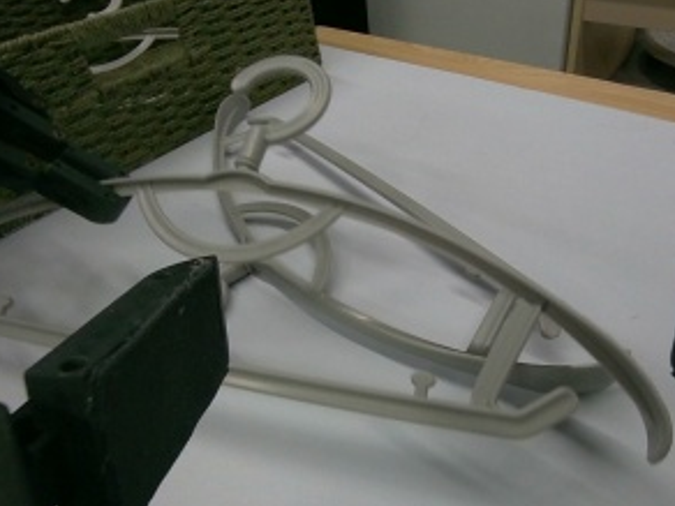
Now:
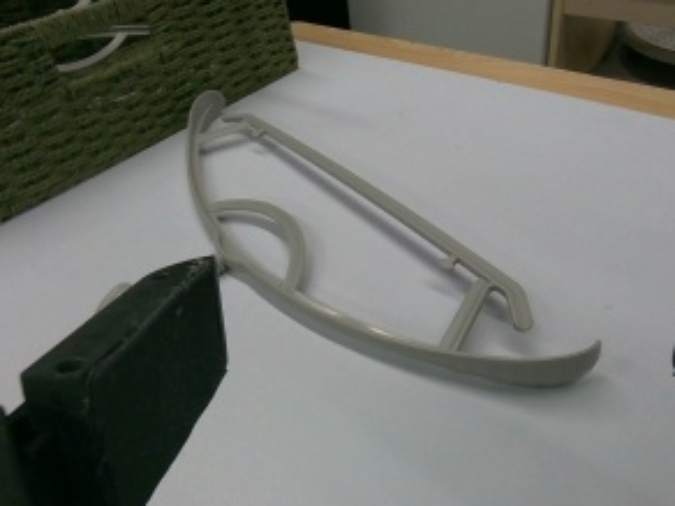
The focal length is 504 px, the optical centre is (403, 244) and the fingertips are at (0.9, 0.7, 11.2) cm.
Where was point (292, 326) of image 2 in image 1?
[319, 329]
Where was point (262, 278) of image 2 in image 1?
[289, 280]
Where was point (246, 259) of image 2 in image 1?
[272, 262]
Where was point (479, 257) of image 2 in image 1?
[506, 264]
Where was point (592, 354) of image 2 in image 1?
[622, 363]
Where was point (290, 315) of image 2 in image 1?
[317, 318]
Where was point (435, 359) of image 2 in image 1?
[461, 364]
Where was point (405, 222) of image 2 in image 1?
[431, 228]
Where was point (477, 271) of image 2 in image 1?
[504, 278]
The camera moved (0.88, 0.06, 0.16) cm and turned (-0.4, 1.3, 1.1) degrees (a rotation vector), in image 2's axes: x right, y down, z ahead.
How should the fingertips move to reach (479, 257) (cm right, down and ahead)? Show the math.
In image 1: (506, 264)
Lens distortion: small
Corrected for the turn = (506, 264) rotated by (0.4, -1.3, -1.1) degrees = (494, 259)
Disparity in x = 494 - 479 = 15 px
Pixels from centre = 494 - 403 = 91 px
Depth = (focal length * move right - pixels from centre * move ahead) / disparity = (504 * 0.88 - 91 * 0.16) / 15 = (443.52 - 14.56) / 15 = 428.96 / 15 = 28.6 cm
Right of the camera = (x - centre x) * depth / focal length = (479 - 403) * 28.6 / 504 = 4.3 cm
Down from the camera = (y - centre y) * depth / focal length = (257 - 244) * 28.6 / 504 = 0.7 cm
Offset = (right, down, depth) - fingertips = (4.3, 0.7, 28.6) - (0.9, 0.7, 11.2) = (3.4, 0.0, 17.4) cm
Between the fingers? no
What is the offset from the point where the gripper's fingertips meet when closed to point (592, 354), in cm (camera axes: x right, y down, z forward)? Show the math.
In image 1: (622, 363)
Lens distortion: small
Corrected for the turn = (622, 363) rotated by (0.4, -1.3, -1.1) degrees = (610, 354)
Disparity in x = 610 - 592 = 18 px
Pixels from centre = 610 - 403 = 207 px
Depth = (focal length * move right - pixels from centre * move ahead) / disparity = (504 * 0.88 - 207 * 0.16) / 18 = (443.52 - 33.12) / 18 = 410.4 / 18 = 22.8 cm
Right of the camera = (x - centre x) * depth / focal length = (592 - 403) * 22.8 / 504 = 8.5 cm
Down from the camera = (y - centre y) * depth / focal length = (354 - 244) * 22.8 / 504 = 5.0 cm
Offset = (right, down, depth) - fingertips = (8.5, 5.0, 22.8) - (0.9, 0.7, 11.2) = (7.6, 4.3, 11.6) cm
Between the fingers? no
